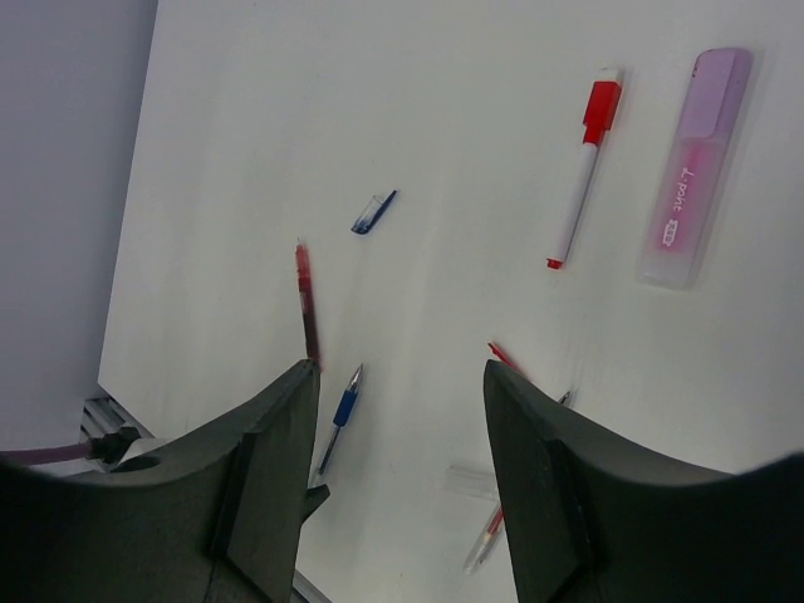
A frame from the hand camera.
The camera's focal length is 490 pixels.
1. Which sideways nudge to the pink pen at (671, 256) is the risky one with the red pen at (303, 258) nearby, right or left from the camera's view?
left
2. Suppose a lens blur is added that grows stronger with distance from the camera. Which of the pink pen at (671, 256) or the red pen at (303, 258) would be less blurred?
the pink pen
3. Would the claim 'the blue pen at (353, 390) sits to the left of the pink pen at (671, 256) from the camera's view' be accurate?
yes
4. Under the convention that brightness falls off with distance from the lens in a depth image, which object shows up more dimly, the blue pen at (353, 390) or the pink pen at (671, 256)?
the blue pen
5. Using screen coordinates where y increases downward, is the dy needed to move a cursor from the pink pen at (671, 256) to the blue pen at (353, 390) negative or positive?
positive
